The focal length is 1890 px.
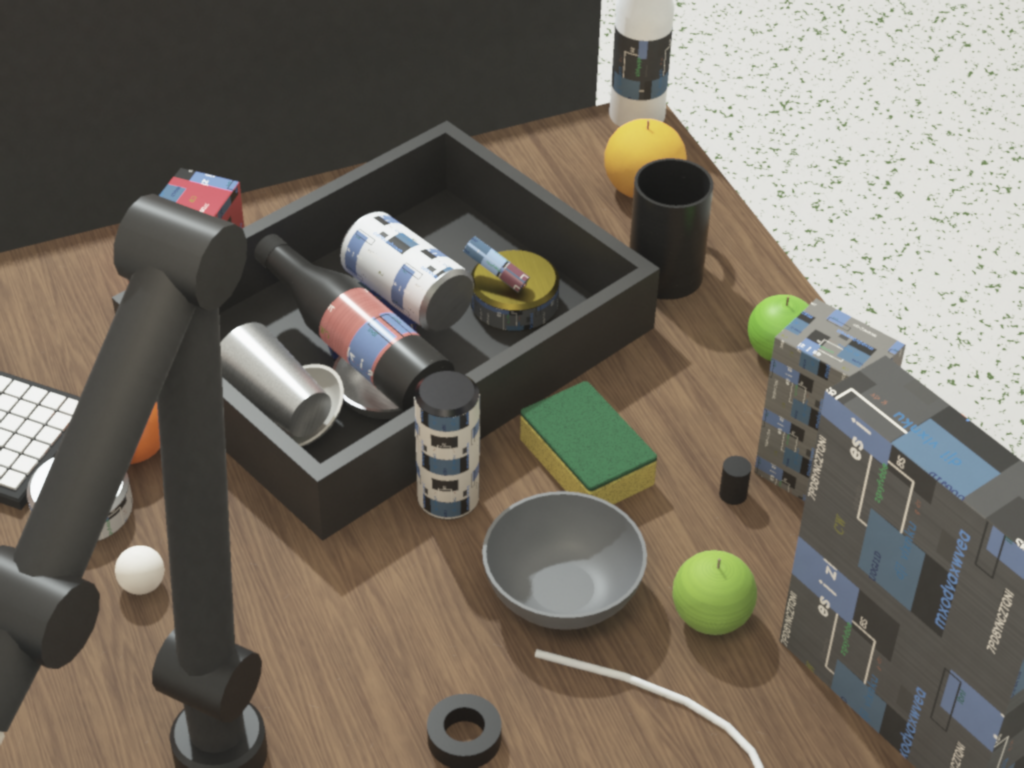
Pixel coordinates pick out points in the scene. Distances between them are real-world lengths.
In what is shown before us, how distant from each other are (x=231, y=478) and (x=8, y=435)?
7.93 inches

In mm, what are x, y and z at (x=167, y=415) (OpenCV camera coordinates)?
(-218, 20, 1195)

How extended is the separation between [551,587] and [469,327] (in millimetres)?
324

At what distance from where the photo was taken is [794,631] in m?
1.508

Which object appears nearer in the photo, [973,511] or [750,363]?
[973,511]

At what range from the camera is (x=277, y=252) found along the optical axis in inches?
68.25

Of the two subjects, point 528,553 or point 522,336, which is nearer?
point 528,553

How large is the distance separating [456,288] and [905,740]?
572 millimetres

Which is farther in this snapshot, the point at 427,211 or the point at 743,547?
the point at 427,211

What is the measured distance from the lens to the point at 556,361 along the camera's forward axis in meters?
1.708

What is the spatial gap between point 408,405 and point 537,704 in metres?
0.299

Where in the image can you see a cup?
(273, 380)

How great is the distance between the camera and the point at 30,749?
1.451 metres

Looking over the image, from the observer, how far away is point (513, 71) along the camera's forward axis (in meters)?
2.189

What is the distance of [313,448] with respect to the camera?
1.676 meters

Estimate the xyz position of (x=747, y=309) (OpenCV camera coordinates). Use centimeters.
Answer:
(22.7, -7.2, 181.8)

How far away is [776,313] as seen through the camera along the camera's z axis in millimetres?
1729

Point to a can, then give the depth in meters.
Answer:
(407, 271), 1.713 meters

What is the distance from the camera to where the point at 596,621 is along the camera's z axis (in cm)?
150.4
